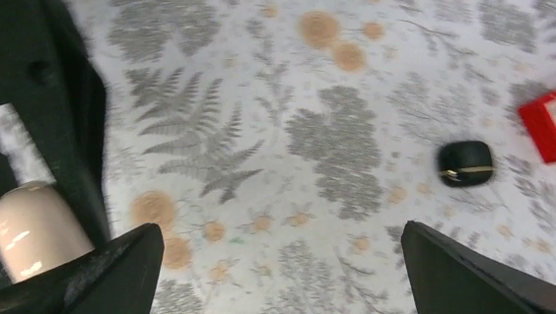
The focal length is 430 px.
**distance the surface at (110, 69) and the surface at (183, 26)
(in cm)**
8.1 cm.

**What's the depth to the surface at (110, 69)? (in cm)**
40.7 cm.

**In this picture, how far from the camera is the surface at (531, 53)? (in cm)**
44.0 cm.

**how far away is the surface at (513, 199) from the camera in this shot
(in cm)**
40.8 cm.

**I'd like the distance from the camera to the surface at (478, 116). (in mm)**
423 mm.

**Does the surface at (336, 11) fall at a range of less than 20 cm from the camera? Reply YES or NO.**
NO.

